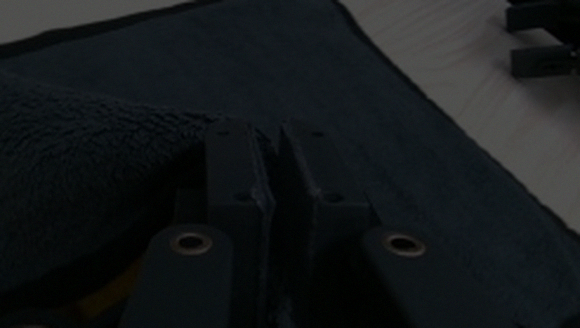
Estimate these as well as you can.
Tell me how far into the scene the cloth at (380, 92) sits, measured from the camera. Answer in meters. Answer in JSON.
{"value_m": 0.321}
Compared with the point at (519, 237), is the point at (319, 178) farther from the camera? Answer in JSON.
{"value": false}
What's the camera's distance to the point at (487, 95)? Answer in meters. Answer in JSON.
{"value_m": 0.393}
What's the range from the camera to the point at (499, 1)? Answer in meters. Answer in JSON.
{"value_m": 0.534}
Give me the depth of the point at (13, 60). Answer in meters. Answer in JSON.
{"value_m": 0.211}
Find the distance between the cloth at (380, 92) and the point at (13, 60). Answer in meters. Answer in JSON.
{"value_m": 0.209}
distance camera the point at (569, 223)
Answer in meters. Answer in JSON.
{"value_m": 0.335}
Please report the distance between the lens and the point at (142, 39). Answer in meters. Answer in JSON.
{"value_m": 0.257}
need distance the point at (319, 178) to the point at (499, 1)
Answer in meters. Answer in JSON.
{"value_m": 0.518}
